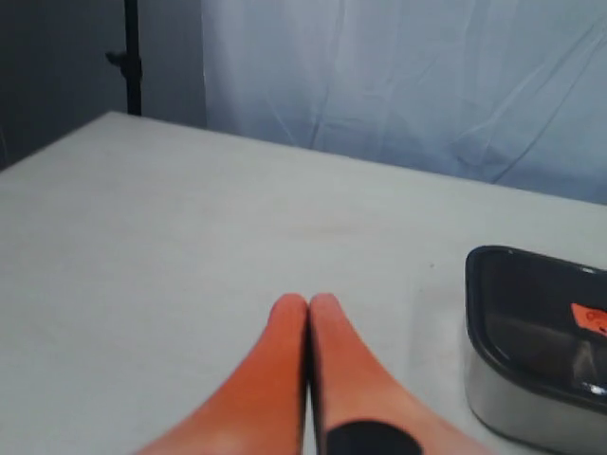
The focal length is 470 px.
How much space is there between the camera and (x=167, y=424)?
0.990ft

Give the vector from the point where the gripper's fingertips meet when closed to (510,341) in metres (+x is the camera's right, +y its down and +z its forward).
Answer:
(0.134, 0.056, 0.186)

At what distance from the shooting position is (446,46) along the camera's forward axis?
2.137ft

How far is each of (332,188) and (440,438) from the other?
54.7 centimetres

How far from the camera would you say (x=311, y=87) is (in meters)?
0.723

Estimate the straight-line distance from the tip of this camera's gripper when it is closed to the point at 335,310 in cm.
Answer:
1.8

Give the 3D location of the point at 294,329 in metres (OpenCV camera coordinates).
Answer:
(-0.001, 0.025, 0.096)

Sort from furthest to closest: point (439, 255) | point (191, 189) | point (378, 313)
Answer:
point (191, 189) > point (439, 255) > point (378, 313)

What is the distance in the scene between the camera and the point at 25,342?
344mm

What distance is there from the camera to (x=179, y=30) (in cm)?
72.7

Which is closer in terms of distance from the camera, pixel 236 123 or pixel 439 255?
pixel 439 255

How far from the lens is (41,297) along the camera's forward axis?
1.261 feet

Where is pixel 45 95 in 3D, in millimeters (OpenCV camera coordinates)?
(-486, -211, 893)

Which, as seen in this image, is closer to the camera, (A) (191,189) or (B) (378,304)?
(B) (378,304)

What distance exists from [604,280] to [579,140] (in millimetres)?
360

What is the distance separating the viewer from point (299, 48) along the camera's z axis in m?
0.699

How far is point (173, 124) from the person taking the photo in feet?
2.373

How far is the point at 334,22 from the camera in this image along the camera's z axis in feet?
2.192

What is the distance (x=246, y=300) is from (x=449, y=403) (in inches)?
7.04

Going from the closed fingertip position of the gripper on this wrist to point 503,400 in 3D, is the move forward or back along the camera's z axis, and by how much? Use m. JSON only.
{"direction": "forward", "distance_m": 0.181}

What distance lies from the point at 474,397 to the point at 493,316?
0.192 feet

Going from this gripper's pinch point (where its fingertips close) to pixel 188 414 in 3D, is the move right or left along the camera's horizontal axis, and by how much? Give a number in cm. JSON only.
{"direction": "left", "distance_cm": 7.6}

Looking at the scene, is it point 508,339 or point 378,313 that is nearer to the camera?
point 508,339

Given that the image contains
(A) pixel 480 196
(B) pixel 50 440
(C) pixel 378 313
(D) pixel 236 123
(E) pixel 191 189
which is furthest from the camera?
(D) pixel 236 123

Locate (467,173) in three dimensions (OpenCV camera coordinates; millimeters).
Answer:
(258, -51, 732)

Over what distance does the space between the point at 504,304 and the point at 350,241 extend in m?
0.192

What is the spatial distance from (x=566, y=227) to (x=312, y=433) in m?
0.442
